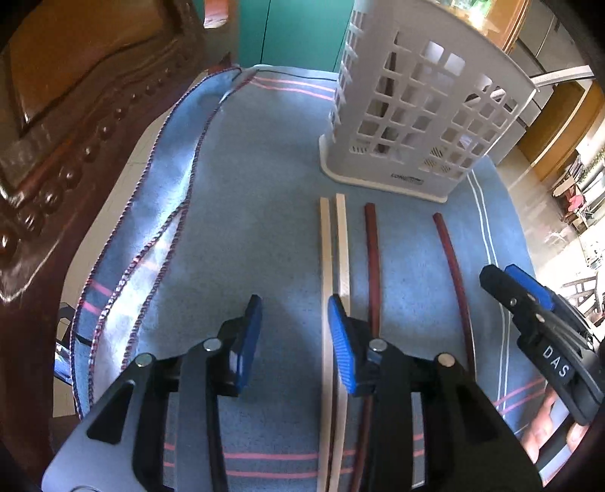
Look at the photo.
> Find the distance between the pale slotted utensil holder at 424,114 and the camera. I need it in centimeters. Tell me briefly.
Approximately 12.0 cm.
> Estimate the depth separation of the blue cloth at 245,227 relative to the spot at 366,363. I need it in centimeters. Tell me briefly.
The blue cloth at 245,227 is 7.2 cm farther back.
> Now determine: the spot at 438,291 or the spot at 200,405, which is farther from the camera? Tell me briefly.
The spot at 438,291 sits farther back.
> Could you estimate how far the spot at 307,189 is from the camera in centimeters? Tell me briefly.
Close to 17.1 cm.
> Give me the range from the camera to the spot at 471,140. I need it in centimeters. Tell me briefly.
Around 12.9 cm.
> I want to know how far the spot at 408,287 is from the camera. I need it in centimeters. Tell me briefly.
Roughly 14.9 cm from the viewpoint.
> Length of the straight line joining the spot at 408,287 and the spot at 438,291 in centimeters? Tell me briefly.
The distance is about 3.0 cm.
> Please verify whether the lens is less than 30 cm from the spot at 180,117. Reply YES or NO.
YES
